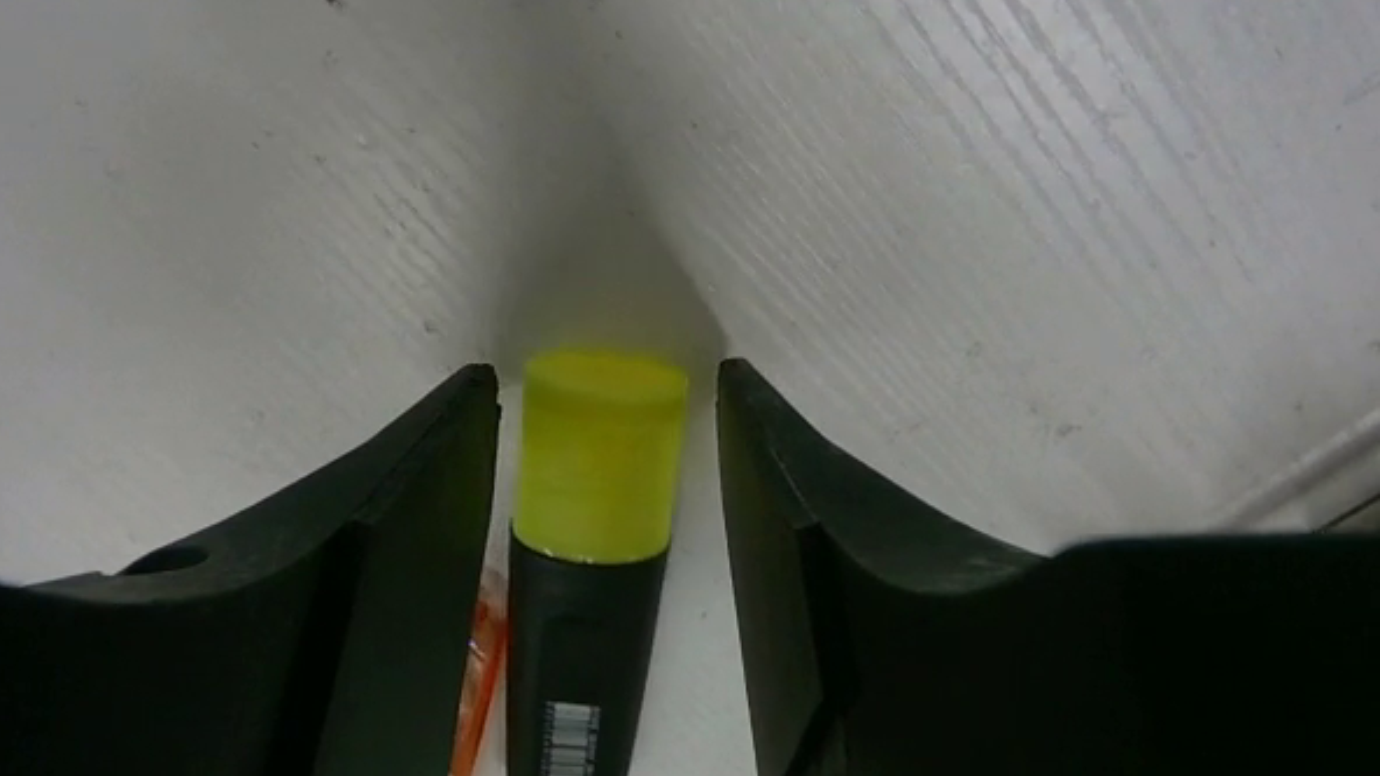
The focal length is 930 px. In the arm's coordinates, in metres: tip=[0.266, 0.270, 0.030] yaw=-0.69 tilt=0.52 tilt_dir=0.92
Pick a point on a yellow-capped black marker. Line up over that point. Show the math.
Yellow-capped black marker: at (604, 415)
Going straight down, the gripper lands at: (606, 379)
Error right in the image ≈ 0.001 m
Error up in the image ≈ -0.002 m
Image right, in the arm's axes = (cos(yaw), sin(yaw)) = (cos(-0.69), sin(-0.69)) = (0.771, -0.637)
Image up, in the arm's axes = (-sin(yaw), cos(yaw)) = (0.637, 0.771)
Move = error right × image right + error up × image up = 0.001 × (0.771, -0.637) + (-0.002) × (0.637, 0.771) = (-0.001, -0.002) m
Target = tip + move = (0.266, 0.270) + (-0.001, -0.002) = (0.265, 0.268) m
Distance to move = √((-0.001)² + (-0.002)²) = 0.002 m
Lined up to begin with (within 0.02 m)? 0.002 < 0.02, so yes
